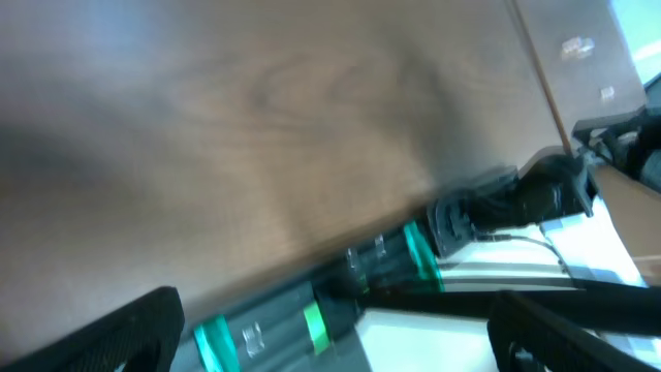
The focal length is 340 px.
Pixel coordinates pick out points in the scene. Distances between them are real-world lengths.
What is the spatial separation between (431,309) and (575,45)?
1.302 meters

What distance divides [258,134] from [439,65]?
36.9 centimetres

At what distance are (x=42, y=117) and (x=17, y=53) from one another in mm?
45

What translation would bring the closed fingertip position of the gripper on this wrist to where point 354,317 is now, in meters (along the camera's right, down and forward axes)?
(0.021, 0.091, 0.225)

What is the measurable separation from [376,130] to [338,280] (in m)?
0.198

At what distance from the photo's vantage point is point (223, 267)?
0.272m

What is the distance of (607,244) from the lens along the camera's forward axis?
0.350 m

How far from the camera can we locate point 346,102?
0.400 meters

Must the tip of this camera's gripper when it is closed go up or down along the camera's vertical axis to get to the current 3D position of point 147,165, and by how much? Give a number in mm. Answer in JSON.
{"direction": "up", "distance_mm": 50}

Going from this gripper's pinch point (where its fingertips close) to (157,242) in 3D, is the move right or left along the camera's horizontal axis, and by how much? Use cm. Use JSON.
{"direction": "left", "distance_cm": 13.0}

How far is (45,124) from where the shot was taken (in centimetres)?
22.2

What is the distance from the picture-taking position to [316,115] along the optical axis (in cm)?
36.7

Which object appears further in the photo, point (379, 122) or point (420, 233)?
point (379, 122)

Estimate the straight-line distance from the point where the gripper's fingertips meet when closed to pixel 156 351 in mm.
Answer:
46

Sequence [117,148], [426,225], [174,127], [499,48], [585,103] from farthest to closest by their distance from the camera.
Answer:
[585,103]
[499,48]
[426,225]
[174,127]
[117,148]

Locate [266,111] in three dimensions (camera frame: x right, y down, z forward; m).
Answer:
(-0.066, -0.075, 0.330)

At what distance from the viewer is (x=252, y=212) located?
298 mm

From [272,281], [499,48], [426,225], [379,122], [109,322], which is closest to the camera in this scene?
[109,322]

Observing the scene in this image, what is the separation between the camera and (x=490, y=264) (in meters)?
0.505

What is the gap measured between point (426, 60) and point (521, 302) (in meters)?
0.511

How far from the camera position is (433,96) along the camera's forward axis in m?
0.519

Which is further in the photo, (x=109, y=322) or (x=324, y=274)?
(x=324, y=274)

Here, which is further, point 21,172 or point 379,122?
point 379,122

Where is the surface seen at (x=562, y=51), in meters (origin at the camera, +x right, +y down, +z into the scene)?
(0.700, -0.415, 1.015)

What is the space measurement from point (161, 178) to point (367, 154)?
0.748ft

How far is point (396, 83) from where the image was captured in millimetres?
468

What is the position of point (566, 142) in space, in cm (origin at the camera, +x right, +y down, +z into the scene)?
(59.6, -11.5, 85.1)
